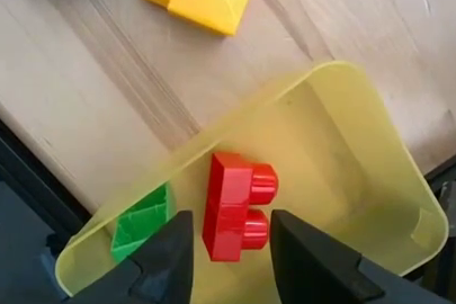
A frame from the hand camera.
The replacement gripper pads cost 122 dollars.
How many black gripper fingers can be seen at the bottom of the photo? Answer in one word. Two
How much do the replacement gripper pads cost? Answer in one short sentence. They cost 122 dollars.
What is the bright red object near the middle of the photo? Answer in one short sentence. It is a toy building block.
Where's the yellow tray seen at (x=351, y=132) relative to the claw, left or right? Looks like right.
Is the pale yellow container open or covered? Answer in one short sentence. The container is open.
